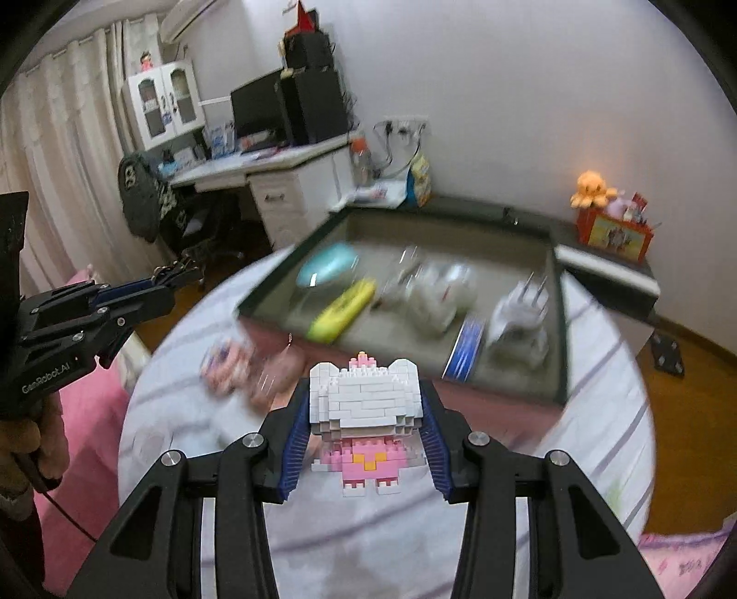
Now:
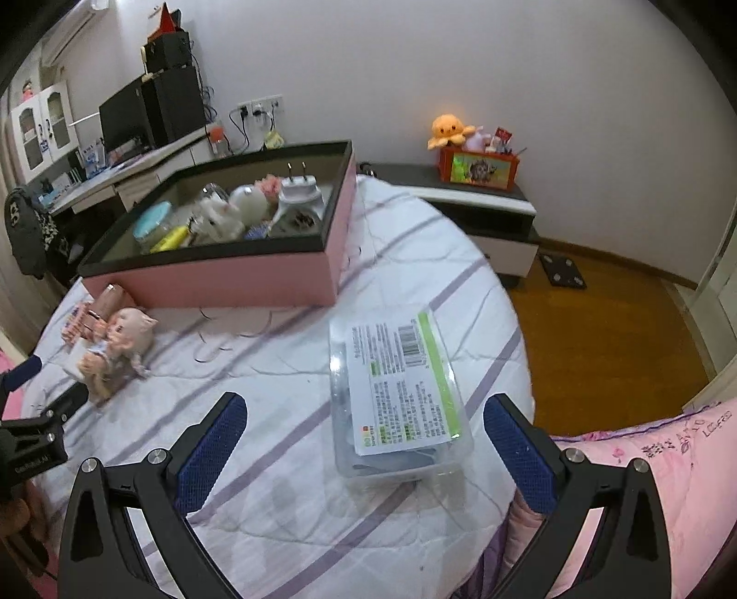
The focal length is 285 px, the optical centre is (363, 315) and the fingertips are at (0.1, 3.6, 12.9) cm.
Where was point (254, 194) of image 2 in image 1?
[469, 286]
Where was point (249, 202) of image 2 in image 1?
[463, 293]
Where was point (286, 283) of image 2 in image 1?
[515, 419]
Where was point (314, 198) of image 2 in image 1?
[541, 322]
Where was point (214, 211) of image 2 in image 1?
[430, 298]
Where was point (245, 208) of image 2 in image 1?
[458, 297]
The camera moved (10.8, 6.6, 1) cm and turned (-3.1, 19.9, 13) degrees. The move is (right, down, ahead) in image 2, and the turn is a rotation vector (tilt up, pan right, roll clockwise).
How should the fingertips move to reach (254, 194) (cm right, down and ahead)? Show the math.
Match in image 1: (469, 286)
Lens distortion: too large to triangulate
Depth ~ 24.9 cm
Right of the camera ~ -10.8 cm
Down from the camera ~ -12.0 cm
From the fingertips = (right, down, depth) - fingertips = (-10.8, -12.0, 24.9) - (0.1, 3.6, 12.9) = (-10.9, -15.6, 12.0) cm
Between the fingers? no
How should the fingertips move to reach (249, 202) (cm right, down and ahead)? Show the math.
Match in image 1: (463, 293)
Lens distortion: too large to triangulate
Depth ~ 24.7 cm
Right of the camera ~ -11.1 cm
Down from the camera ~ -11.0 cm
From the fingertips = (right, down, depth) - fingertips = (-11.1, -11.0, 24.7) - (0.1, 3.6, 12.9) = (-11.2, -14.6, 11.8) cm
Between the fingers? no
